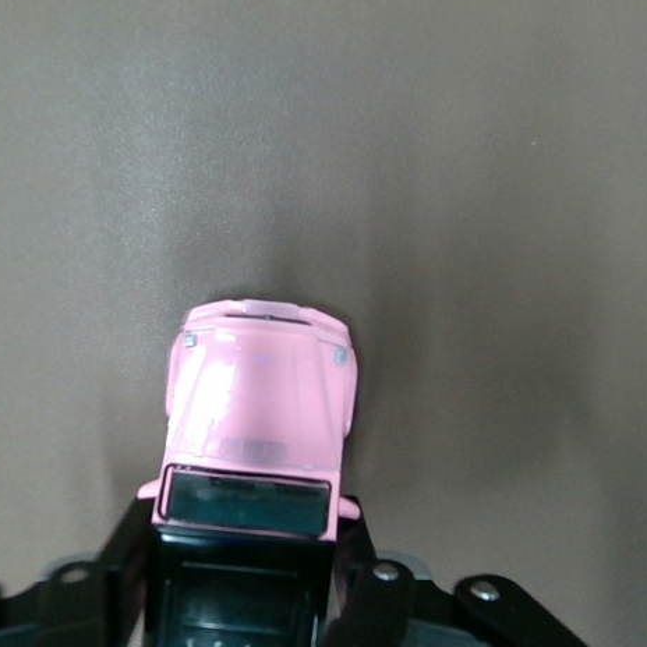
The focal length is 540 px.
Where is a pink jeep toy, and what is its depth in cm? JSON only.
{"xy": [264, 371], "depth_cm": 14.1}
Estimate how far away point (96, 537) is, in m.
0.174
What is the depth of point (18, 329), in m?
0.167
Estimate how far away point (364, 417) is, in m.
0.168
